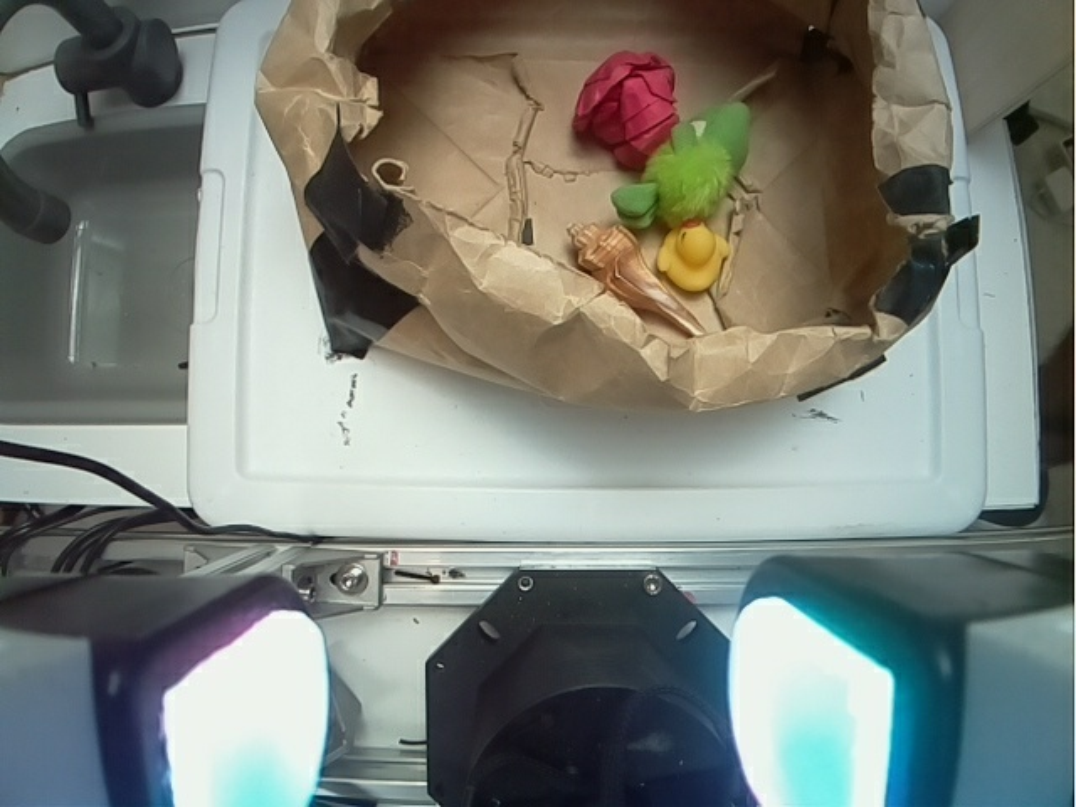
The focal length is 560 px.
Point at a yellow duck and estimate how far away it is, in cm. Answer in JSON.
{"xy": [690, 258], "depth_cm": 26.8}
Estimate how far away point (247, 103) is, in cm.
29.7
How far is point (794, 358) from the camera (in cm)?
19.1
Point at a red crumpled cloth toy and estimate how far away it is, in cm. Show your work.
Position in the image: (626, 94)
Edges: (602, 146), (661, 58)
Size in the image = sqrt((661 - 602)^2 + (146 - 58)^2) = 106 px
True size: about 4.9 cm
Distance = focal length * true size / size in the image = 560 * 4.9 / 106 = 25.9 cm
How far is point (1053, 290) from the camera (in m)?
0.282
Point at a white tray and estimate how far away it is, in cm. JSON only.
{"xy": [587, 453], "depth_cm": 28.2}
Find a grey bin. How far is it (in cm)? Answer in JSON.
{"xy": [83, 286], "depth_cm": 30.7}
